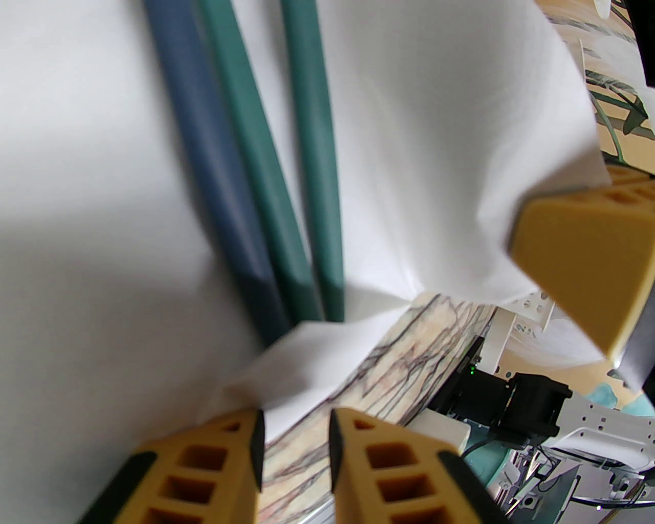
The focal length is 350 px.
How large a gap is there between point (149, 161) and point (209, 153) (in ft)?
0.035

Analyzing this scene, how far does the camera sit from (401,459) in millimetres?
68

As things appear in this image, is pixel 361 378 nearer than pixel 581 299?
No

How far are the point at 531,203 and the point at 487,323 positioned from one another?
0.463 meters

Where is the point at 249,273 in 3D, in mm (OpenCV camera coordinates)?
(-10, 4, 70)

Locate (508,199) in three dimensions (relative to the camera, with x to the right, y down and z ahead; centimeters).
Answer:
(4.8, -1.2, 6.6)

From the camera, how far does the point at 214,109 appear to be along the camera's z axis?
53 millimetres

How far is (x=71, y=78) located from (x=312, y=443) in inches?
5.74

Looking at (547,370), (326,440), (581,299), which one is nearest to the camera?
(581,299)

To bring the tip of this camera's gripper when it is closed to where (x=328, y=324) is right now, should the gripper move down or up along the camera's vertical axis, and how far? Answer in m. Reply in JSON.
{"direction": "up", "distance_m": 0.025}

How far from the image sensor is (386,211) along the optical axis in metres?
0.108

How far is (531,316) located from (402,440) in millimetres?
293

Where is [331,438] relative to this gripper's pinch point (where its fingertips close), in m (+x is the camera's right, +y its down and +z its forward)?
(0.015, 0.007, -0.006)

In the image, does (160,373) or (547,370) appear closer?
(160,373)

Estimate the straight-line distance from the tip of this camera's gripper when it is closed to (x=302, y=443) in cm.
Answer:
4.3

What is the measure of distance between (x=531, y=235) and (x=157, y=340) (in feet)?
0.266

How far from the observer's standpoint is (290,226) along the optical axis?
7.3 centimetres

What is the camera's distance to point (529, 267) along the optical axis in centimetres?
6.2

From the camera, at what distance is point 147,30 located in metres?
0.044

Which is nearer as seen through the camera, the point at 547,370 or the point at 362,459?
the point at 362,459

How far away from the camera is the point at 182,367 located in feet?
0.225

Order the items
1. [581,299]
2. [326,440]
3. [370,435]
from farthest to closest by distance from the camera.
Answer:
[326,440] > [370,435] > [581,299]

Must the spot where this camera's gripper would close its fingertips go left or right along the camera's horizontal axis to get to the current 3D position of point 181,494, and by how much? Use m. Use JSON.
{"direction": "left", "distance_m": 0.021}

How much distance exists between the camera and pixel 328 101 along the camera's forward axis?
0.228ft

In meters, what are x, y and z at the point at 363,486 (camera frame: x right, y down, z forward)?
(0.013, 0.045, 0.053)

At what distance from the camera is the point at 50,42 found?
0.032 metres

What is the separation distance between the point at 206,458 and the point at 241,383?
23mm
